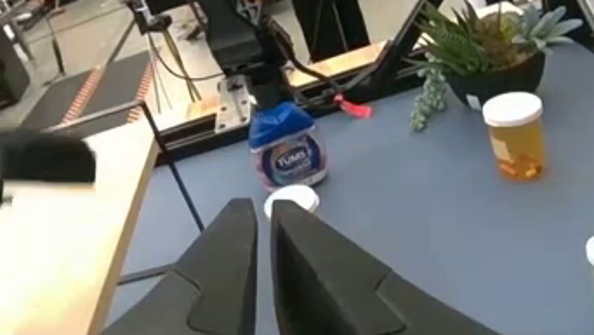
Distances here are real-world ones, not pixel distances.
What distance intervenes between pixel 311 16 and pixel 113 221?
842mm

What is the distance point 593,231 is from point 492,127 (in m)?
0.112

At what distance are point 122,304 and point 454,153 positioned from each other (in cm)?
35.4

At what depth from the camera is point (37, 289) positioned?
0.335 m

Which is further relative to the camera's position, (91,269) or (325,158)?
(325,158)

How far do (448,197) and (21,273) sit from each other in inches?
14.30

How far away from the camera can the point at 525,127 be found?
498 millimetres

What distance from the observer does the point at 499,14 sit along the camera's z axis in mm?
593

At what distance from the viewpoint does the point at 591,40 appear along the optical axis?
26.35 inches

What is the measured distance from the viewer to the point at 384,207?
544 mm

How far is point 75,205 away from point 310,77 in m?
0.455

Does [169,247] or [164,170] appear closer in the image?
[169,247]

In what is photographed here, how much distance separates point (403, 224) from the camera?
0.515 metres

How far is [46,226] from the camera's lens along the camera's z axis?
39.9 cm

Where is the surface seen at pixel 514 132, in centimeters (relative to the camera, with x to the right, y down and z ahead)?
(17.9, -3.0, 50.0)

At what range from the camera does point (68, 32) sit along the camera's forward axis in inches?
185.11

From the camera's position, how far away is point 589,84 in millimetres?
617

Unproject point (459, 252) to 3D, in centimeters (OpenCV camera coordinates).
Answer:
(12.5, 6.6, 47.1)

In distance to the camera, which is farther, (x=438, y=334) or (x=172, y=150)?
(x=172, y=150)

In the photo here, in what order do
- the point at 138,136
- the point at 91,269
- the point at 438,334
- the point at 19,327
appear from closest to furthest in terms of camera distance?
the point at 438,334
the point at 19,327
the point at 91,269
the point at 138,136

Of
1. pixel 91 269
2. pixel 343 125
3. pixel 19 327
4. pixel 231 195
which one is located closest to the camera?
pixel 19 327

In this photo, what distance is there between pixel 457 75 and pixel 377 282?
0.569 m

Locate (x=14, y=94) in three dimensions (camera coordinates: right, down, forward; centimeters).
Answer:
(-195.5, -50.0, 363.8)
